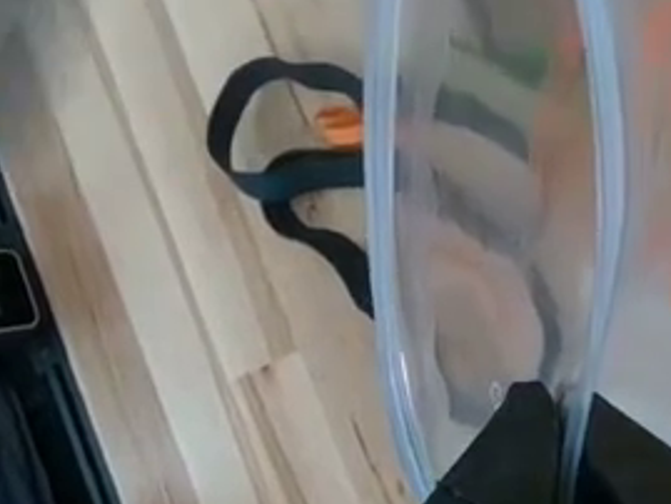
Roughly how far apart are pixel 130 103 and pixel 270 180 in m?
0.107

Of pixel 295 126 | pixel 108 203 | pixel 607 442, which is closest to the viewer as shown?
pixel 607 442

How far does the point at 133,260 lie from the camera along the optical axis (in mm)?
413

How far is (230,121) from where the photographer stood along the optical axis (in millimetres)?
359

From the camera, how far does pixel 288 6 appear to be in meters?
0.351

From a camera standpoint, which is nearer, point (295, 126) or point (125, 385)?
point (295, 126)

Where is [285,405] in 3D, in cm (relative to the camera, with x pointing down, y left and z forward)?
(6.8, 2.0, 36.4)

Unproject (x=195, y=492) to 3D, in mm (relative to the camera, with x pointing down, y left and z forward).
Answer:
(114, 64, 399)

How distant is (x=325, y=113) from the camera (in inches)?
13.25

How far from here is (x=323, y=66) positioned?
340mm

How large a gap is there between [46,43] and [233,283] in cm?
16.4

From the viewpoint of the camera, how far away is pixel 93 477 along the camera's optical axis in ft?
1.454

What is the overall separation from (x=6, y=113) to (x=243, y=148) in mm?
162

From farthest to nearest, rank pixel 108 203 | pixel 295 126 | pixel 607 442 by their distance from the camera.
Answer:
pixel 108 203 > pixel 295 126 > pixel 607 442

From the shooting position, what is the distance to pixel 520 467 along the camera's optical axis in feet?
0.249

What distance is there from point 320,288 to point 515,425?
263 mm

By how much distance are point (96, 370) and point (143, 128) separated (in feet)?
0.409

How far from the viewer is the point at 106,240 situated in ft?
1.387

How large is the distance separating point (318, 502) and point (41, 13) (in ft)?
0.911

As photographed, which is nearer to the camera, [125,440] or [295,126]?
[295,126]

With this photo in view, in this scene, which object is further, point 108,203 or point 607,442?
point 108,203

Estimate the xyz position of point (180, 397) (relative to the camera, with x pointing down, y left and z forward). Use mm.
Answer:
(69, 71, 400)

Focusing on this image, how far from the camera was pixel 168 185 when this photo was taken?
15.60 inches
